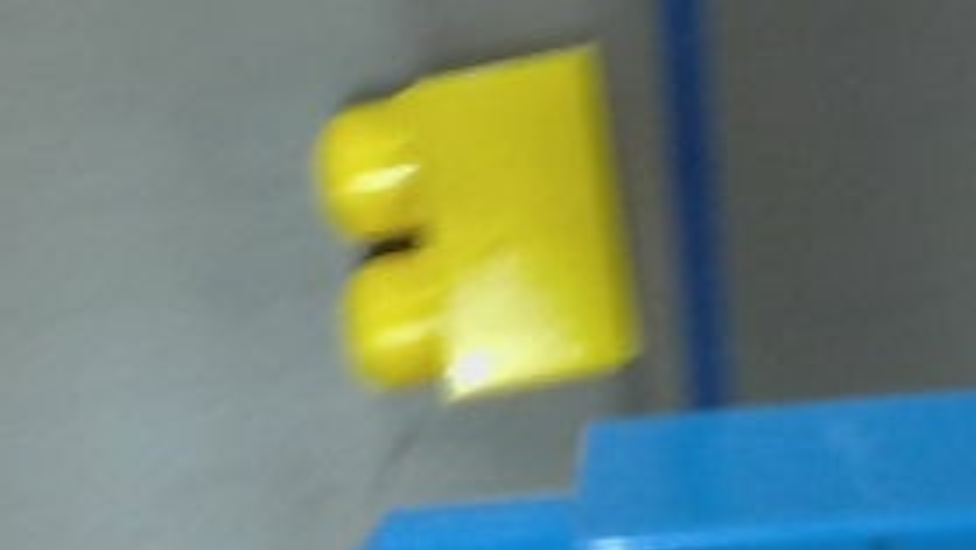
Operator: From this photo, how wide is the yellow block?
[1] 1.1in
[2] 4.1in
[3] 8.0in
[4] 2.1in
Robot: [4]
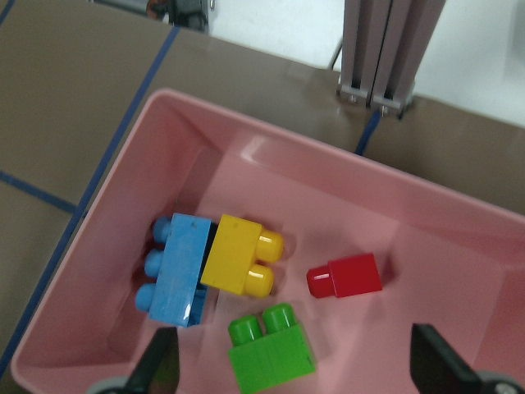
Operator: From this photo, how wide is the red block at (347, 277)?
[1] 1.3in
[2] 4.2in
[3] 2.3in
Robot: [1]
